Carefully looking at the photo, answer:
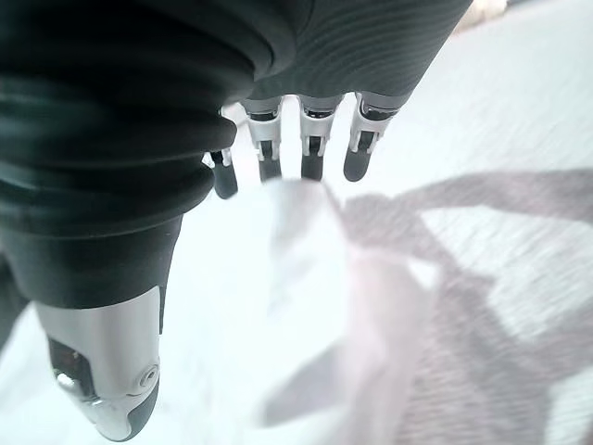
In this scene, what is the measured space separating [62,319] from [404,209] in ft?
0.715

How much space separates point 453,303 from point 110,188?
0.587 ft

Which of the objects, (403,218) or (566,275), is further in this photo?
(403,218)

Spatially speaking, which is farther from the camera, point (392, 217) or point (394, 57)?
point (392, 217)

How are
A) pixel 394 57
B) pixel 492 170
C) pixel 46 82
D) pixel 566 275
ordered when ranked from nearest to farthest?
pixel 46 82 → pixel 394 57 → pixel 566 275 → pixel 492 170

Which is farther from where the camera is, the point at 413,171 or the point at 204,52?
the point at 413,171

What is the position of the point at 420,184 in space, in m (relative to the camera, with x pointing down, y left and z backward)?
(-0.043, -0.111, -0.236)

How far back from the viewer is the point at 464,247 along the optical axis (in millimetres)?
184

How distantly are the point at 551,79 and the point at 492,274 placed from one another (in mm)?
211

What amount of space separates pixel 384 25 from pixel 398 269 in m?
0.154

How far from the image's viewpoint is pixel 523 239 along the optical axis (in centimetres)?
17.4

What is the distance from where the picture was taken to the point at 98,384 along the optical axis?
7.0 centimetres

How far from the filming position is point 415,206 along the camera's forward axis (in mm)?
222

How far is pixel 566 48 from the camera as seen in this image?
0.275 m

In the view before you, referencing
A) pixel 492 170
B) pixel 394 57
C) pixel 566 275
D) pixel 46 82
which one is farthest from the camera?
pixel 492 170

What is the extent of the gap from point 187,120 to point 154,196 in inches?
0.60

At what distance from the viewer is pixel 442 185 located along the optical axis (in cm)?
22.3

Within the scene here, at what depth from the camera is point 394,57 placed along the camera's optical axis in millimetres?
77

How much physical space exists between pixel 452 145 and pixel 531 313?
15.4cm

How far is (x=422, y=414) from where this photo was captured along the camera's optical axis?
0.143 metres

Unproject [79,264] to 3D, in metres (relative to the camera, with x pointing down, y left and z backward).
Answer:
(0.005, 0.038, -0.055)

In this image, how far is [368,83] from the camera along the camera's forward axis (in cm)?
8.9

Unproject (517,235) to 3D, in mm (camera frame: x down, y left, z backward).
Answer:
(0, -142, -176)
